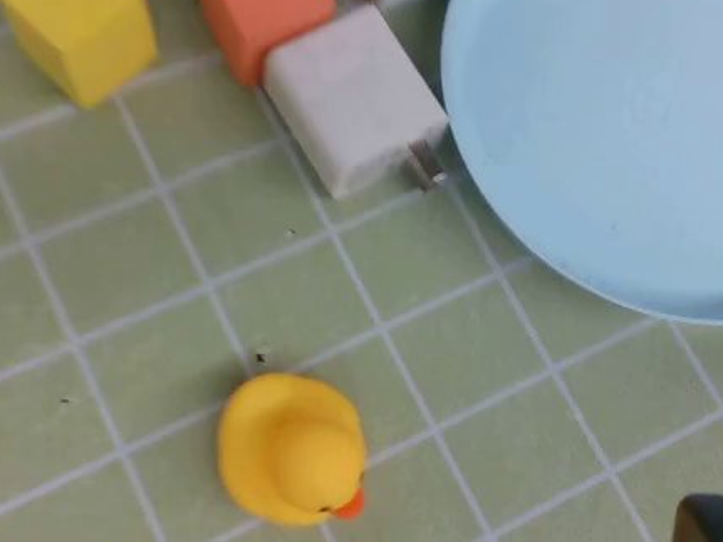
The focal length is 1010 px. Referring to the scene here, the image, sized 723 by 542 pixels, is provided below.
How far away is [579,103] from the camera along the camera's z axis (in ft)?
1.286

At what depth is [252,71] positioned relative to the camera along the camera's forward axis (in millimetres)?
366

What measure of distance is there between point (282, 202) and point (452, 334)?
7.7cm

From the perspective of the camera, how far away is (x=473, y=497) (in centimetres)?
33.5

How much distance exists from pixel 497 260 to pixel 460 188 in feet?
0.100

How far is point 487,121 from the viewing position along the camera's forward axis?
0.385 meters

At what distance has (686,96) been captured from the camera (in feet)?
1.307

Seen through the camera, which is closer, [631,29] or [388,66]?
[388,66]

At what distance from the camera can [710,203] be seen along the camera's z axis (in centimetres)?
38.3

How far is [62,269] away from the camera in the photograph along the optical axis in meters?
0.345

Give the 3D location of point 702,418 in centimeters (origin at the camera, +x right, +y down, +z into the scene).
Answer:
(11.9, 5.2, 35.4)

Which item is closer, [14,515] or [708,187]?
[14,515]

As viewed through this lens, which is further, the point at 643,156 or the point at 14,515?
the point at 643,156

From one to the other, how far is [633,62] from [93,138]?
208 millimetres

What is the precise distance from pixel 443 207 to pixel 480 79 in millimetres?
56

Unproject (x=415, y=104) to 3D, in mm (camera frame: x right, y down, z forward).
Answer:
(19, -57, 353)

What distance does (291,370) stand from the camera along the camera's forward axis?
1.123ft

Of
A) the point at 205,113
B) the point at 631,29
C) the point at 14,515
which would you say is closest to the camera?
the point at 14,515

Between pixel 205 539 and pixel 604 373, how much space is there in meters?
0.148

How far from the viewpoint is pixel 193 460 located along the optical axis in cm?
32.8

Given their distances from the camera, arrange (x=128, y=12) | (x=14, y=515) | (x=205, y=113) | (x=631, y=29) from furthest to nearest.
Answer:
(x=631, y=29) > (x=205, y=113) > (x=128, y=12) > (x=14, y=515)

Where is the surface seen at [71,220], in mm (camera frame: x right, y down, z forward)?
(-100, -17, 352)

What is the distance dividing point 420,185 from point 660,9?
129 millimetres
